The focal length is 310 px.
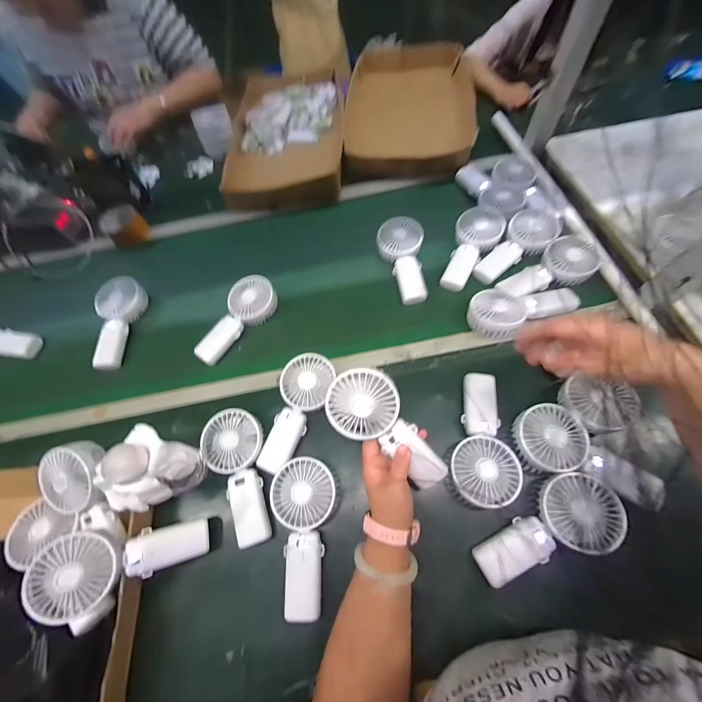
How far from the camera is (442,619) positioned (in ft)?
1.197

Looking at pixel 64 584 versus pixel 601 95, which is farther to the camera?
pixel 601 95

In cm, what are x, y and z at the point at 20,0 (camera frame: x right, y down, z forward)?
(-73.0, -77.5, 67.8)

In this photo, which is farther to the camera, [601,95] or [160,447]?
[601,95]

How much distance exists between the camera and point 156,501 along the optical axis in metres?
0.390

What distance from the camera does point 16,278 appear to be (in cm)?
72.4

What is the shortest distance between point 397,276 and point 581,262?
315 millimetres

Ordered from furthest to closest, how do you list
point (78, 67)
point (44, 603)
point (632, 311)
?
point (78, 67)
point (632, 311)
point (44, 603)

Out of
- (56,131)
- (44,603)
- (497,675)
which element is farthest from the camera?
(56,131)

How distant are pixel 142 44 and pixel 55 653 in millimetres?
1263

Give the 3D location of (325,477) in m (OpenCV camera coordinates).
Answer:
(-0.035, 0.172, 0.417)

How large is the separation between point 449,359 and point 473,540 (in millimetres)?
259

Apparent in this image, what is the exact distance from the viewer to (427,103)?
0.778 metres

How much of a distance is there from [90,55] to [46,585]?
115.7cm

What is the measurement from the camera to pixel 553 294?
0.515 metres

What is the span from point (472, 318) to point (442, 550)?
346 millimetres

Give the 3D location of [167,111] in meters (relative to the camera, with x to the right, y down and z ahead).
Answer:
(-0.532, -0.692, 0.886)

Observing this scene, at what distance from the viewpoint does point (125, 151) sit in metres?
0.857

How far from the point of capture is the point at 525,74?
825 mm

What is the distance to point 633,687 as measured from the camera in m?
0.209

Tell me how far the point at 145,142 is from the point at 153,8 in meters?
0.303

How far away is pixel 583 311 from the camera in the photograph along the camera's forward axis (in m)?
0.539

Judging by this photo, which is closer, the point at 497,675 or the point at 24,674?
the point at 497,675
